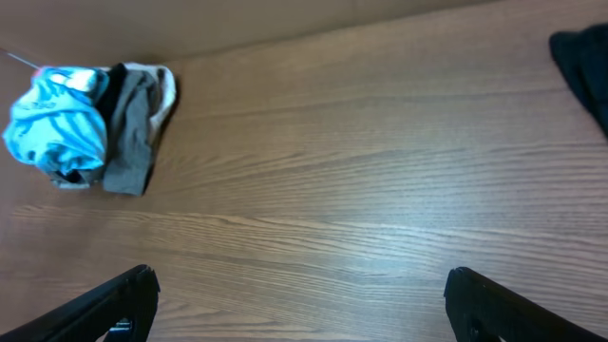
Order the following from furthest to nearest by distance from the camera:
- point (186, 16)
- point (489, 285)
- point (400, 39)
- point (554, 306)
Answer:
1. point (186, 16)
2. point (400, 39)
3. point (554, 306)
4. point (489, 285)

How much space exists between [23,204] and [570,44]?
1.228 metres

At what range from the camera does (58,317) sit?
0.061 m

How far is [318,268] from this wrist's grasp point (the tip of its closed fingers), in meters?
0.416

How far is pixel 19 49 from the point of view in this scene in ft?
2.532

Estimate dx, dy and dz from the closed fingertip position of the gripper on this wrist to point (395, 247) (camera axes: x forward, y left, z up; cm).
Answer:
(36.3, -14.1, -8.1)

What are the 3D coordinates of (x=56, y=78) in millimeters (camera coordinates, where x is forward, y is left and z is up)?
(554, 444, 166)

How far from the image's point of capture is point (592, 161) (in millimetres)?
398

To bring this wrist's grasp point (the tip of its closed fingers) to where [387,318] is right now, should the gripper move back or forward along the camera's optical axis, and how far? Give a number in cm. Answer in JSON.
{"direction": "forward", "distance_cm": 34.1}

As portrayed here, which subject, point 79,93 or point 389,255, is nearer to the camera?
point 389,255

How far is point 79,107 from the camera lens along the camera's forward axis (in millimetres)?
548

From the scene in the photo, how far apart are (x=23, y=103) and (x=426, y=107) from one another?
72.7 cm

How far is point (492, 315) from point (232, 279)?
520mm

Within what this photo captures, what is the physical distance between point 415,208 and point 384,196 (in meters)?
0.050

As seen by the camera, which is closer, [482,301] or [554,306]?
[482,301]

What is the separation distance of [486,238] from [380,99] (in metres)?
0.271

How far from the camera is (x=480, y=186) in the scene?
0.438 m

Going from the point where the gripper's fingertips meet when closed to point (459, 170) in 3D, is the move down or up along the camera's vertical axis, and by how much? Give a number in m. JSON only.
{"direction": "up", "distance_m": 0.033}

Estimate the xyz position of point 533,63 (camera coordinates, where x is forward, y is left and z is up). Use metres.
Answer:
(0.457, -0.348, 0.159)

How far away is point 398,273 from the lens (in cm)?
44.6

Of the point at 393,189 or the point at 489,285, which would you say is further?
the point at 393,189

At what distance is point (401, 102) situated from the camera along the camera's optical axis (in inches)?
20.32

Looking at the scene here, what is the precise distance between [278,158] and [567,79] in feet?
1.487

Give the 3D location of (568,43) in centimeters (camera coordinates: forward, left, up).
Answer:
(42.8, -37.5, 17.7)

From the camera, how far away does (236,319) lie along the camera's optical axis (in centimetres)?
51.8

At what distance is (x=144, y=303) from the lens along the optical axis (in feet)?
0.289

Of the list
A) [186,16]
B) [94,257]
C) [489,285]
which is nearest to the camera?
[489,285]
